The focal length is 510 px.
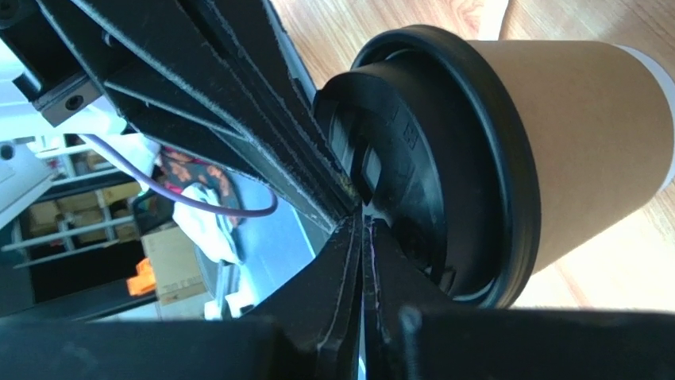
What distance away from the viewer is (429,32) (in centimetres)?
13.5

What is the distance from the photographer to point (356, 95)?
0.465 feet

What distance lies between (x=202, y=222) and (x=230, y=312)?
206 mm

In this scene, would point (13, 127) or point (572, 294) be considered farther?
point (13, 127)

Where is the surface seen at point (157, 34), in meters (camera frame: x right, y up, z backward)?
(-0.041, 0.035, -0.116)

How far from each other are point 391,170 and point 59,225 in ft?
18.63

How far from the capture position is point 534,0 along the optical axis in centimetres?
20.7

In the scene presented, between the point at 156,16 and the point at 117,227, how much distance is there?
5436 millimetres

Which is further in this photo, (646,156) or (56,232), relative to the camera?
(56,232)

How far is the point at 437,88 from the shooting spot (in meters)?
0.13

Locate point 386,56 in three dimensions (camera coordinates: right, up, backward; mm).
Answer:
(15, 40, -152)

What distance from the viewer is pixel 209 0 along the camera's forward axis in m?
0.12

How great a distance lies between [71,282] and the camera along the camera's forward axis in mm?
4835

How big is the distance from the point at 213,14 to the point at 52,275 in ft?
17.84

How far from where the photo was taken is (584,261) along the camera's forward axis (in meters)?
0.22

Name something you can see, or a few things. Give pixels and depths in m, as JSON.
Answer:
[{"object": "lid", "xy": [432, 180], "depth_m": 0.122}]

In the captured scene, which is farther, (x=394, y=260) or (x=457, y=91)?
(x=457, y=91)

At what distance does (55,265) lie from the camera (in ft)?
16.10
